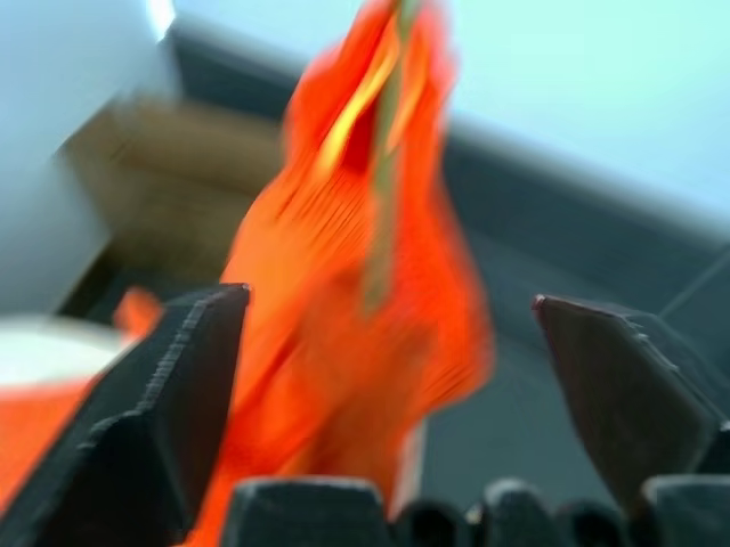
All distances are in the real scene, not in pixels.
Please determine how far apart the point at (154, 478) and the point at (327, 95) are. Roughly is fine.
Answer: It's about 0.11 m.
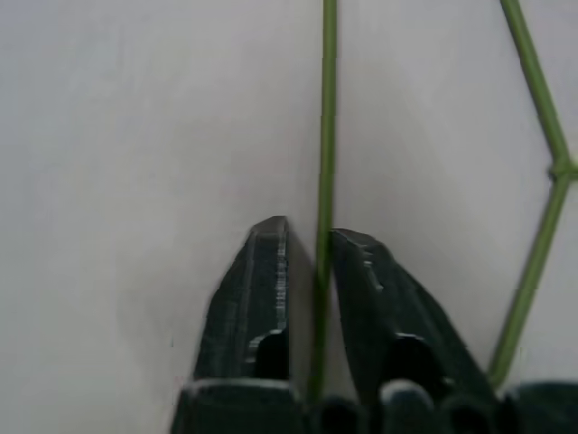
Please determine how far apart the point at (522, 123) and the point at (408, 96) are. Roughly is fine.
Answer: It's about 0.04 m.
